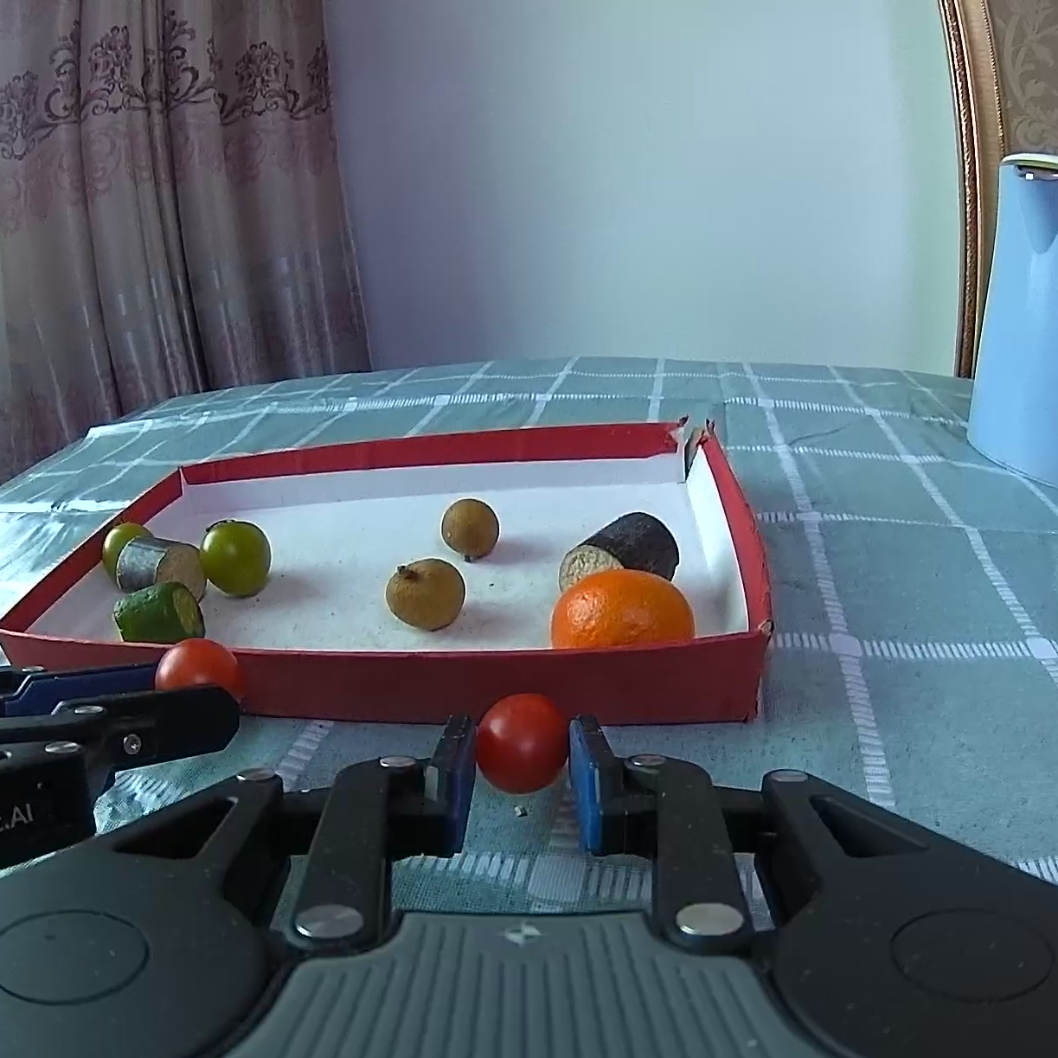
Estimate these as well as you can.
**Direction check: does moving the red-rimmed white tray at column 366, row 665 to the blue kettle at column 1044, row 341 mean going left or right in the image?**
right

**From the viewpoint of the camera, is the orange at column 612, row 606 to the right or left of the blue kettle at column 1044, row 341?**
left

**Relative to the orange at column 612, row 606, is the blue kettle at column 1044, row 341 farther from or closer to the camera?**
farther

**Okay, so there's the red-rimmed white tray at column 366, row 665. Is the blue kettle at column 1044, row 341 farther from the camera than that, or closer?**
farther

**On screen, relative to the orange at column 612, row 606, is the blue kettle at column 1044, row 341 up or down?**
up

**Up or down in the image: which way must the red-rimmed white tray at column 366, row 665 move to reach the blue kettle at column 1044, row 341?**
up

